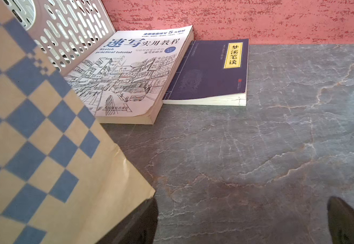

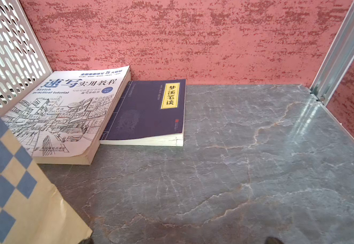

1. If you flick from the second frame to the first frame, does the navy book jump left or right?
right
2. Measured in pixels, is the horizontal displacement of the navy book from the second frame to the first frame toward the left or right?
right
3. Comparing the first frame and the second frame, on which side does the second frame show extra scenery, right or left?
right
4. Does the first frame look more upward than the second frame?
no
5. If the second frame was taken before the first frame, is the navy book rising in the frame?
yes
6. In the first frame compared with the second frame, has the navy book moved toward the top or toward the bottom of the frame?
toward the top
